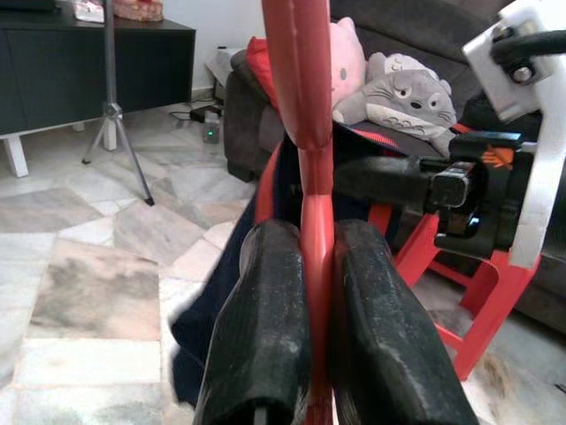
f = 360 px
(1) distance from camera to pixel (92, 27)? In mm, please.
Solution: 1140 millimeters or so.
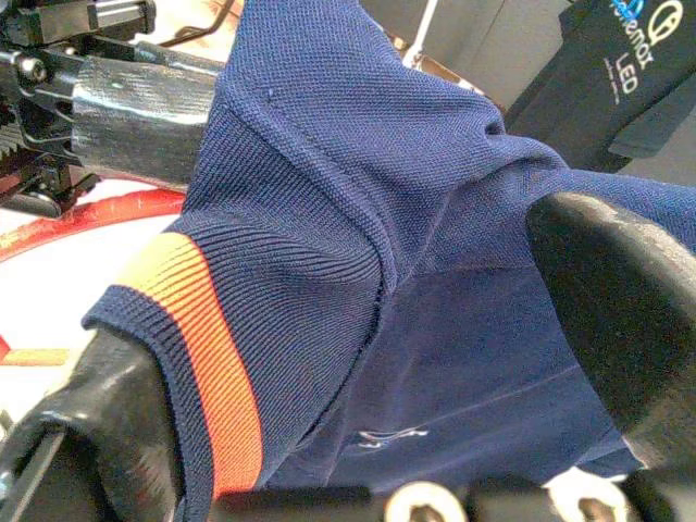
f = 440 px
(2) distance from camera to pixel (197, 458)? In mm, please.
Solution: 63 millimeters or so.
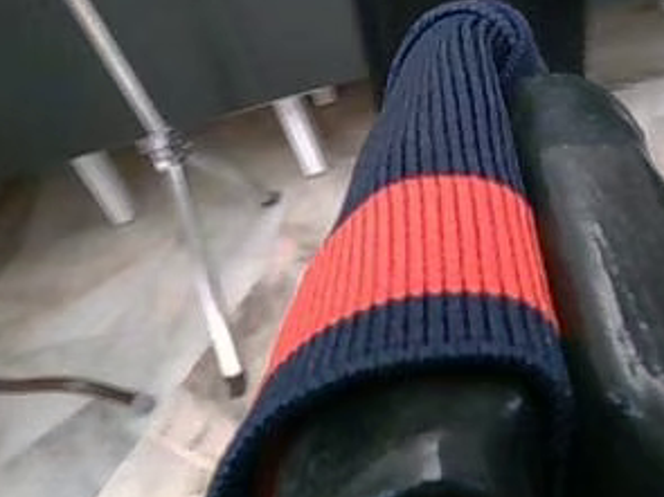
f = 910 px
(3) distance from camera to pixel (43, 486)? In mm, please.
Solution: 1249 millimeters or so.
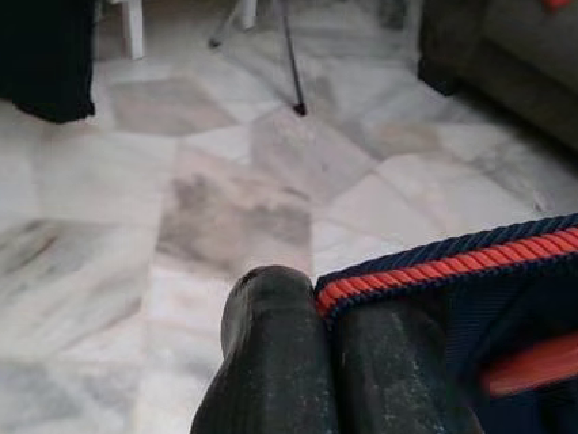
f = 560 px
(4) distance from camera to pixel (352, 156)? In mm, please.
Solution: 1261 millimeters or so.
